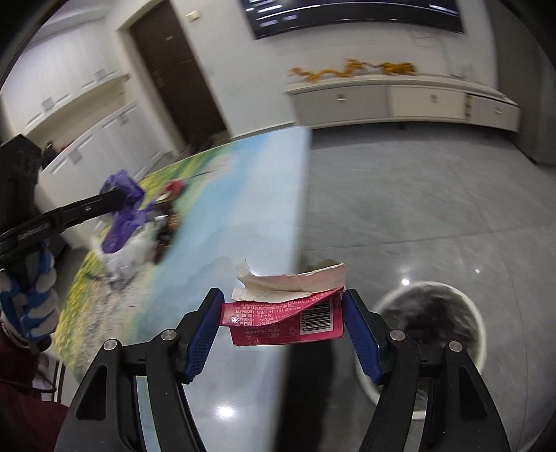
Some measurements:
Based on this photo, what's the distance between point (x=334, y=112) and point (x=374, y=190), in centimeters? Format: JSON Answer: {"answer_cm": 61.8}
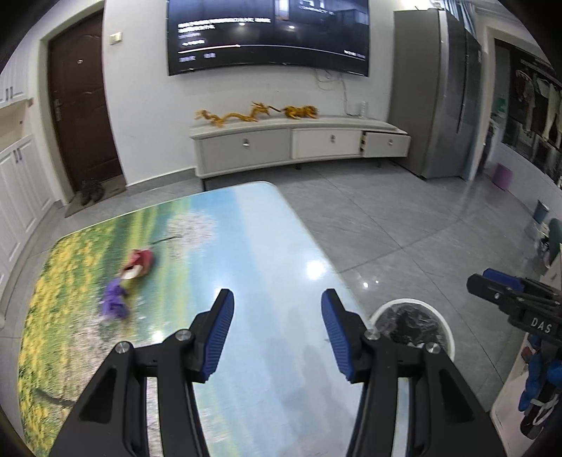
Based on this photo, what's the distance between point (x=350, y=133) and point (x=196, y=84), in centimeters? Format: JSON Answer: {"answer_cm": 116.9}
